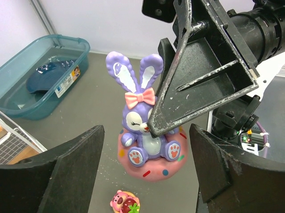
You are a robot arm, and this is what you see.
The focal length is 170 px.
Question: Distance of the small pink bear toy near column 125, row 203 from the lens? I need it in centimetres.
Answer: 34.4

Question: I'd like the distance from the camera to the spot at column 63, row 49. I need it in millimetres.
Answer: 726

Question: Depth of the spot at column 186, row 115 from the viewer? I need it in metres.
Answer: 0.125

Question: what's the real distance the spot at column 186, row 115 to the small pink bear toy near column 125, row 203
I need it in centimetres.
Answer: 29.6

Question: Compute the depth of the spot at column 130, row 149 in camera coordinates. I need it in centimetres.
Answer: 14.0

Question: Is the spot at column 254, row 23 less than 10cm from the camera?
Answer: no

